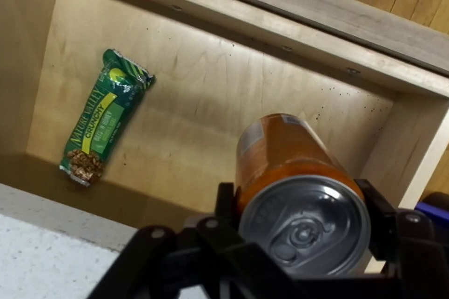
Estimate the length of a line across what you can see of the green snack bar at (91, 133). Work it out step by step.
Real span ≈ 13.1 cm
Edge pixels: (68, 175), (132, 61)
Span in the image = √((132 − 68)² + (175 − 61)²) = 131 px
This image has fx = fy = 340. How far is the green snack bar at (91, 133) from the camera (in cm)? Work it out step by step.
Distance from the camera = focal length × real span ÷ span in the image = 340 × 13.1 ÷ 131 = 34.0 cm
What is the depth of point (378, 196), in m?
0.145
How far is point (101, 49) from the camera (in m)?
0.334
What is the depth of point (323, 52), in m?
0.251
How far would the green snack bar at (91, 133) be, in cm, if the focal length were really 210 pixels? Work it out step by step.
Distance from the camera = focal length × real span ÷ span in the image = 210 × 13.1 ÷ 131 = 21.0 cm
